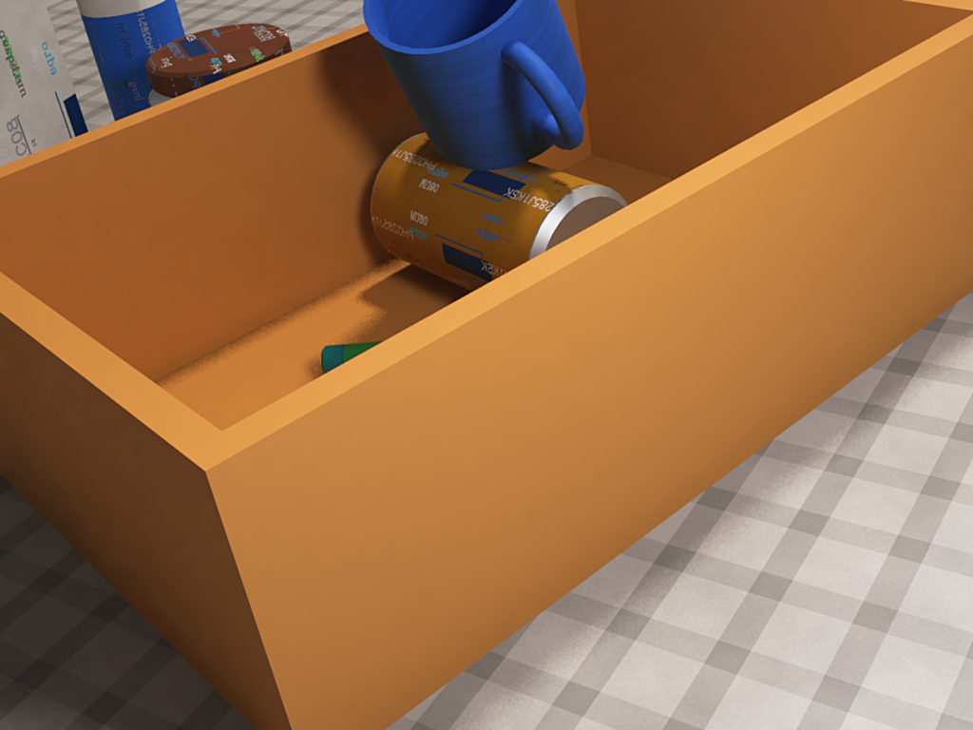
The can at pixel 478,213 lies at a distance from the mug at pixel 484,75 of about 0.065 m.
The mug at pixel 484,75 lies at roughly 0.522 m from the camera.
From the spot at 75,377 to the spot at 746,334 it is 0.229 m.
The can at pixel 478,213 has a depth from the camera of 0.561 m.
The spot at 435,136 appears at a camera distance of 0.568 m.
